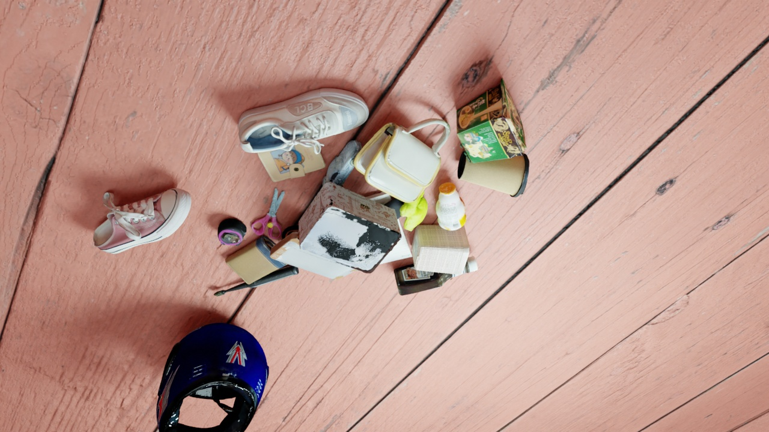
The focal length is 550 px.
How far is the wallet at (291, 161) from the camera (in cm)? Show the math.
Endpoints: (264, 168), (322, 156)
True size ≈ 11.6 cm
Apparent size = sqrt((322 - 264)^2 + (168 - 156)^2) = 59 px
Depth = focal length * true size / apparent size = 550 * 11.6 / 59 = 108.1 cm
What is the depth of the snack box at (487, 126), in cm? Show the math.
Endpoints: (488, 89), (512, 157)
True size ≈ 13.7 cm
Apparent size = sqrt((512 - 488)^2 + (157 - 89)^2) = 72 px
Depth = focal length * true size / apparent size = 550 * 13.7 / 72 = 104.7 cm
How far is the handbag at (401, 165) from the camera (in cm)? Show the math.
Endpoints: (353, 160), (440, 160)
True size ≈ 16.7 cm
Apparent size = 440 - 353 = 87 px
Depth = focal length * true size / apparent size = 550 * 16.7 / 87 = 105.6 cm
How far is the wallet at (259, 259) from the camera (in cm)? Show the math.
Endpoints: (229, 267), (275, 243)
True size ≈ 11.6 cm
Apparent size = sqrt((275 - 229)^2 + (267 - 243)^2) = 52 px
Depth = focal length * true size / apparent size = 550 * 11.6 / 52 = 122.7 cm
